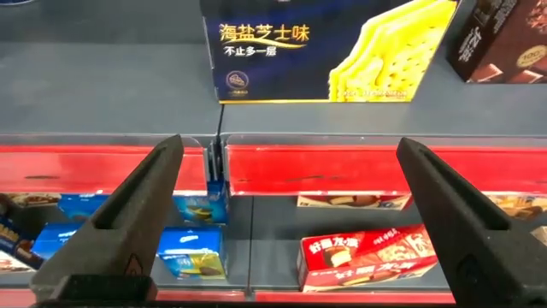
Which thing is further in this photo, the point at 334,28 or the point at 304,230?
the point at 304,230

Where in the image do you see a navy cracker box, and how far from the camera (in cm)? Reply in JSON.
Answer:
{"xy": [325, 51], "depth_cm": 20.2}

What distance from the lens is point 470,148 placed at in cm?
21.2

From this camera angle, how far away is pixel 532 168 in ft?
0.720

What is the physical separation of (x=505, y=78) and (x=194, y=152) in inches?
11.17

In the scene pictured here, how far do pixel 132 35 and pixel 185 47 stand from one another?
7.0 centimetres

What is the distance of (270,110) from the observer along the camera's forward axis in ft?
0.761

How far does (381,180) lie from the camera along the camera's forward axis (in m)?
0.221

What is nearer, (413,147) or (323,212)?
(413,147)

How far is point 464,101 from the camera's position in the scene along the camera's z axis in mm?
241

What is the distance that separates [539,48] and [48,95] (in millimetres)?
422

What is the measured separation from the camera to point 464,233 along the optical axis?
8.0 centimetres

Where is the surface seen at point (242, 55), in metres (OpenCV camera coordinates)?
(-0.022, -0.072, 0.203)

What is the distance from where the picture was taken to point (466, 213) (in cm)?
8.2

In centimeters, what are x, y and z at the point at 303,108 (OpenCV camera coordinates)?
(2.7, -3.8, 23.3)

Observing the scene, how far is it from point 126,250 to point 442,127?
9.22 inches

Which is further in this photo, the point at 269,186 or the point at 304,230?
the point at 304,230

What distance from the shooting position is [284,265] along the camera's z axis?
0.551m
